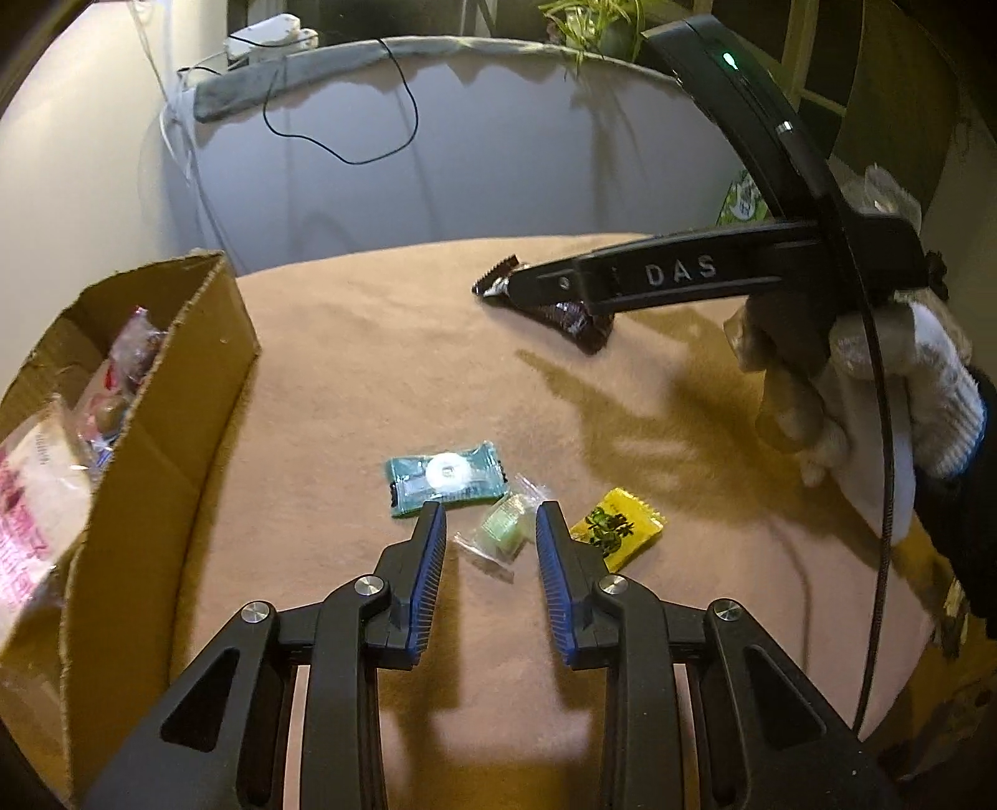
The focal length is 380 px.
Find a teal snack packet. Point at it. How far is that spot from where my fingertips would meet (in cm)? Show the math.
Where the fingertips would meet: at (490, 513), depth ≈ 13.1 cm
Teal snack packet: at (465, 476), depth ≈ 14.7 cm
Ahead = object depth - fingertip depth = 14.7 - 13.1 = 1.6 cm
Right of the fingertips ≈ -0.9 cm
Down from the fingertips ≈ -1.0 cm
Straight-line distance = sqrt(ahead^2 + right^2 + down^2) = sqrt(1.6^2 + (-0.9)^2 + (-1.0)^2) = 2.1 cm
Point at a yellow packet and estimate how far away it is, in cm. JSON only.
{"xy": [621, 524], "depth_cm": 13.6}
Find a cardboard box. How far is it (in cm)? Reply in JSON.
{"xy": [167, 448], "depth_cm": 10.5}
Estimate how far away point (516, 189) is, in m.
0.576
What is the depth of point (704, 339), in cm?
21.4
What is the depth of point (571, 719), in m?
0.096
